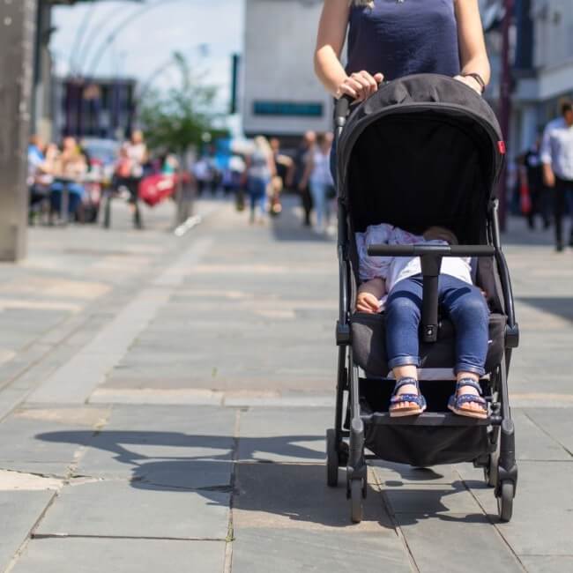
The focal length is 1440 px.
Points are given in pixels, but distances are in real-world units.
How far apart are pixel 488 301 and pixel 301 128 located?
2850 inches

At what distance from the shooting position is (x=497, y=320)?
488 centimetres

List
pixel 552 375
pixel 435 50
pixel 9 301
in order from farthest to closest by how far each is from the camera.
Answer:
1. pixel 9 301
2. pixel 552 375
3. pixel 435 50

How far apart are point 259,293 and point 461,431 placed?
8441 mm

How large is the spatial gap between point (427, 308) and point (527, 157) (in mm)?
23839

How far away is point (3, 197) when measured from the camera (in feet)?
52.1

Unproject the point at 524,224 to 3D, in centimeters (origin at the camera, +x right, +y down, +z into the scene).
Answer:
(546, -142, 3288)

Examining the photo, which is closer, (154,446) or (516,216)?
(154,446)

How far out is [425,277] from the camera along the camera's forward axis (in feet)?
15.9

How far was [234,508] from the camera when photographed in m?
4.89

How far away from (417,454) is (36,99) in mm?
36084

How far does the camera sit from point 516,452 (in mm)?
5945

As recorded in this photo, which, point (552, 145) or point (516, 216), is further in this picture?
point (516, 216)

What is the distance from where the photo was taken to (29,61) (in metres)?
16.0

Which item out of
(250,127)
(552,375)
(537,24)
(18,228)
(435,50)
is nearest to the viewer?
(435,50)

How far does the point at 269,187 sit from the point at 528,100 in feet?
63.8

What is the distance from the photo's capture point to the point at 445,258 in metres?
5.14

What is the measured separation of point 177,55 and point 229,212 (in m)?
5.72

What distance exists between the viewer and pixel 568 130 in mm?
17672

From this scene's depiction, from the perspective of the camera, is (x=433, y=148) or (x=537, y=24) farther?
(x=537, y=24)

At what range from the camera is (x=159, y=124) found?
136 feet

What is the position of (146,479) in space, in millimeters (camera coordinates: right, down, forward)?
(-522, 719, 5363)

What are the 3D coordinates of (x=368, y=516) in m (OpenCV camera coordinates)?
(0.28, 0.77, 4.82)
